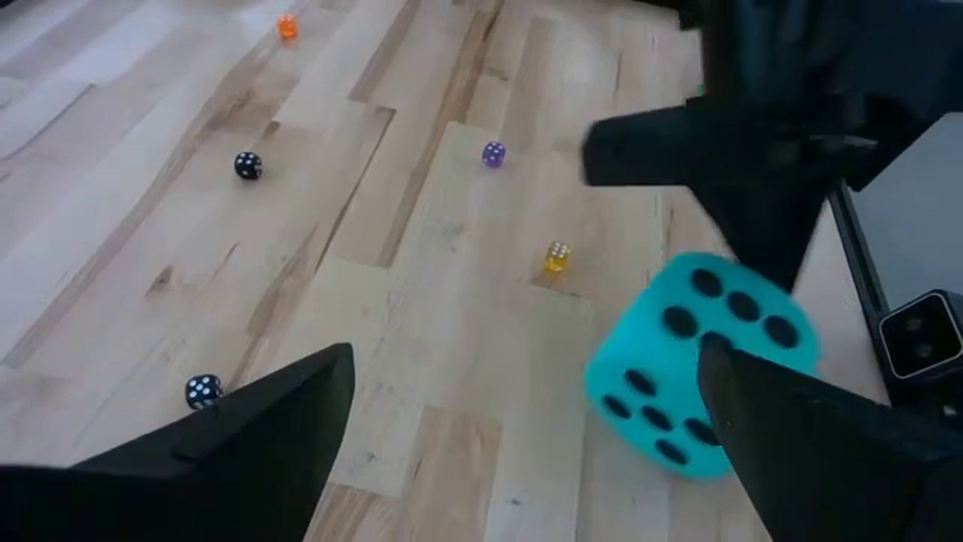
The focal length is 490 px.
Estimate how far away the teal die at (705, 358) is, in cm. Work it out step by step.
True size ≈ 10.4 cm
Edge pixels: (632, 443), (771, 283)
Size in the image = √((771 - 632)² + (443 - 283)²) = 212 px
Depth = focal length × true size / size in the image = 490 × 10.4 / 212 = 24.0 cm
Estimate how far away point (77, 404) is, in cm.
24.2
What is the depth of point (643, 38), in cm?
51.4
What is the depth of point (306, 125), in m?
0.377
